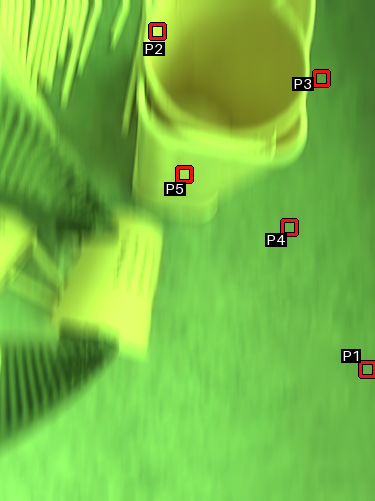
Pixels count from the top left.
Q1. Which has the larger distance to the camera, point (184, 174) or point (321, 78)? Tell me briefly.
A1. Of point (184, 174) and point (321, 78), the one with the larger depth is point (321, 78).

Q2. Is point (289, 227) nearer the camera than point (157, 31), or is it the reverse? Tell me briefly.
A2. Looking at point (289, 227) and point (157, 31), what sits nearer the lens is point (157, 31).

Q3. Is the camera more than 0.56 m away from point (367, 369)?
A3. no

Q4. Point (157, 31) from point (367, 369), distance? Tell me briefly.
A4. The distance separating point (157, 31) and point (367, 369) is roughly 0.310 m.

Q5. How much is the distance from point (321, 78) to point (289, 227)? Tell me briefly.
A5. The segment joining point (321, 78) and point (289, 227) has a length of 0.138 m.

